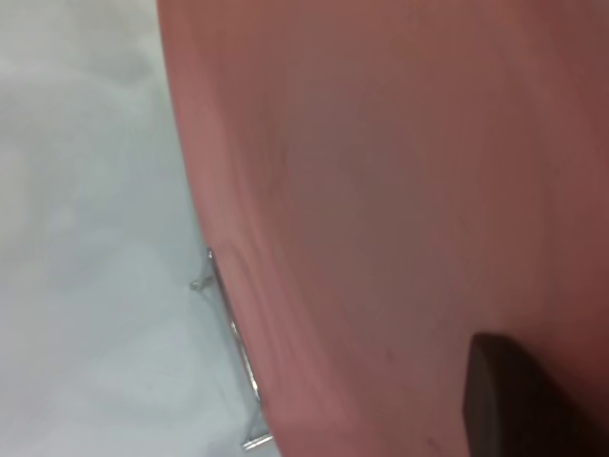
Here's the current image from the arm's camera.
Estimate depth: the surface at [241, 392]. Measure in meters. Approximately 0.301 m.
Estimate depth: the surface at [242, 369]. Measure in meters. Approximately 0.304 m.
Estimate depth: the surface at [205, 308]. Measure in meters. Approximately 0.313 m.
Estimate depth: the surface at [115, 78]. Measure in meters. Approximately 0.351 m.
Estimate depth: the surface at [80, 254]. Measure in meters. Approximately 0.313 m.
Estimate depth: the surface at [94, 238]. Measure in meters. Approximately 0.317 m.
